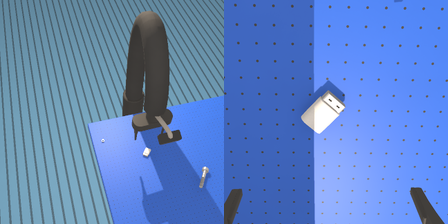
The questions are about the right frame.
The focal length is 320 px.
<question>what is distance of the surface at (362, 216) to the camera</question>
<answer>12.4 inches</answer>
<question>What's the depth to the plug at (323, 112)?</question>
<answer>10.0 inches</answer>
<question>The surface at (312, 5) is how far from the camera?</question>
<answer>9.1 inches</answer>
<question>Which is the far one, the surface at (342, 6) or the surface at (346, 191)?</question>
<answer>the surface at (346, 191)</answer>
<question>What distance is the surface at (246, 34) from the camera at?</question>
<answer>9.3 inches</answer>
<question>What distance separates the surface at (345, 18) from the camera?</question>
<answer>9.3 inches</answer>
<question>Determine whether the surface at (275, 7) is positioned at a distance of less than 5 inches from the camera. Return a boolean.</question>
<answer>false</answer>
